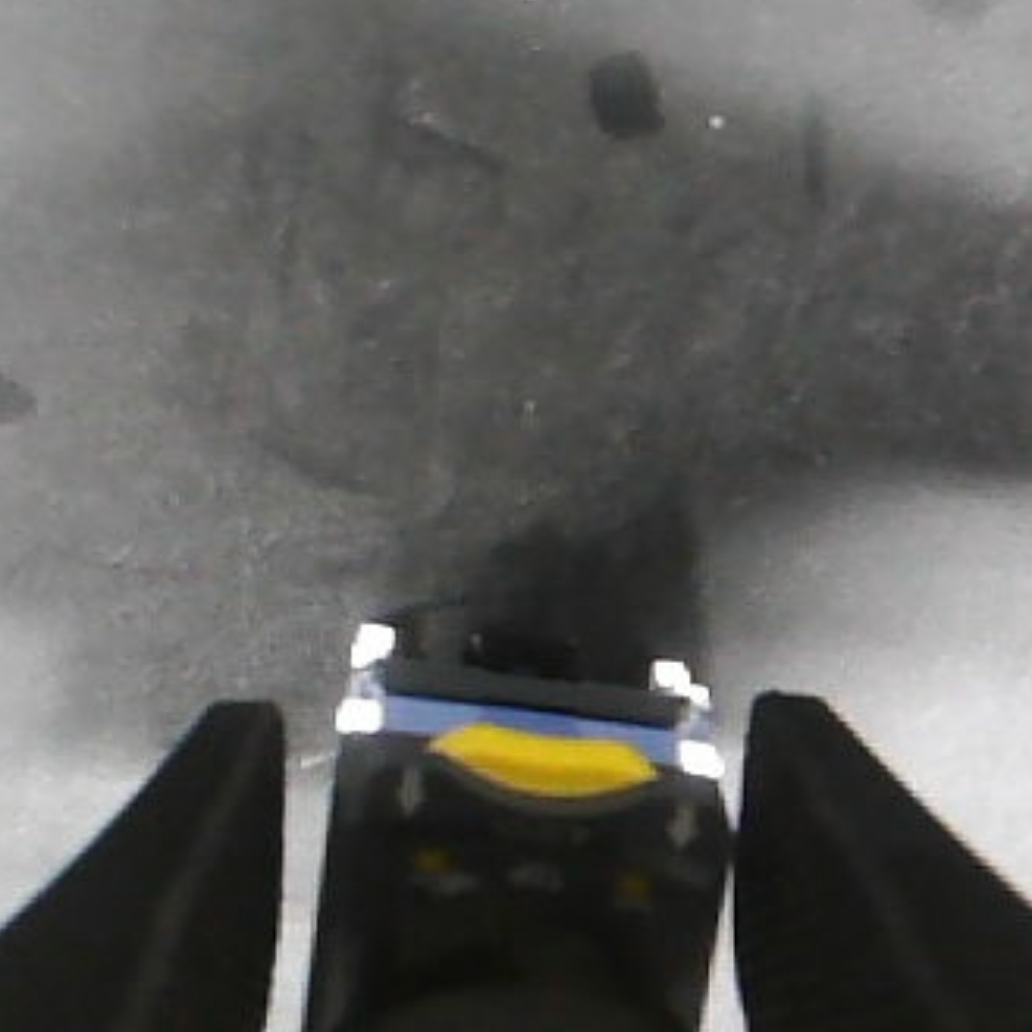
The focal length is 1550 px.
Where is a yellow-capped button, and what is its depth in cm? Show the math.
Position in the image: (525, 760)
Edge pixels: (433, 748), (654, 778)
Span in the image = √((654 − 433)² + (778 − 748)²) = 223 px
Physical span ≈ 1.5 cm
Depth = focal length × physical span ÷ span in the image = 1550 × 1.5 ÷ 223 = 10.4 cm
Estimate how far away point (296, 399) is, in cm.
13.8
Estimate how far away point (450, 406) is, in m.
0.138
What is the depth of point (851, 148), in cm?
13.5
